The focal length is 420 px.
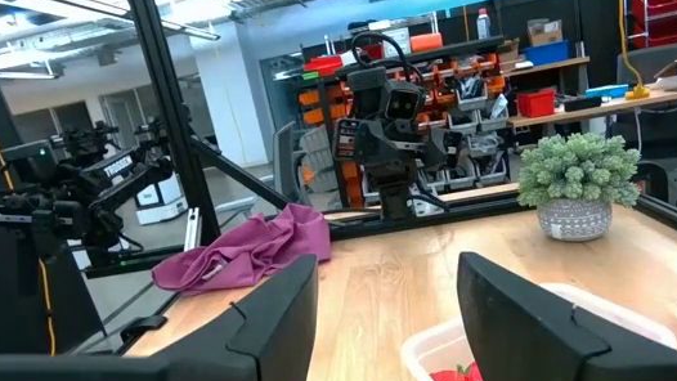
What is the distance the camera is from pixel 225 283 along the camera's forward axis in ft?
2.120

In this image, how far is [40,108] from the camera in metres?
4.573

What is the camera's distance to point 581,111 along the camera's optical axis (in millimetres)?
2188

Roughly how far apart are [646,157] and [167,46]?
2879 mm

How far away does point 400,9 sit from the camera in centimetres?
457.6

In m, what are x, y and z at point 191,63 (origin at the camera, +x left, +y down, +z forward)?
(1.777, -1.526, 5.057)

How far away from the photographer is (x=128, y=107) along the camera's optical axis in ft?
15.399

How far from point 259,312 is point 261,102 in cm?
526.8

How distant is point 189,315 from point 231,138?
15.747 feet

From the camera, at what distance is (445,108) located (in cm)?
216.8

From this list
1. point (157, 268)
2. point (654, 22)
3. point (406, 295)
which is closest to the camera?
point (406, 295)

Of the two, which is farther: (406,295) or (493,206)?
(493,206)

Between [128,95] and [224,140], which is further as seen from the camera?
[224,140]

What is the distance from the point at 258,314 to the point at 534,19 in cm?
483.7

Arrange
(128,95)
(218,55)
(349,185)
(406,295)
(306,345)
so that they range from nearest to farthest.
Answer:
(306,345) → (406,295) → (349,185) → (128,95) → (218,55)

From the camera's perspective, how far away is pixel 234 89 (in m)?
5.112

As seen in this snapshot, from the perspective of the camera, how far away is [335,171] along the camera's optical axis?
2.955 m

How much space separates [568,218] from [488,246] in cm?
11.7

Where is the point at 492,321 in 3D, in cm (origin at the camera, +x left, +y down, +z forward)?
(-3.1, 2.7, 8.3)

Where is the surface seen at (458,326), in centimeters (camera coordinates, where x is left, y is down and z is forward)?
(-10.3, 11.7, 35.1)

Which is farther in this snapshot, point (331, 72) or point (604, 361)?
point (331, 72)

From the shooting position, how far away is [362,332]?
0.462 metres

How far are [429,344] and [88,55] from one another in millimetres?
5357
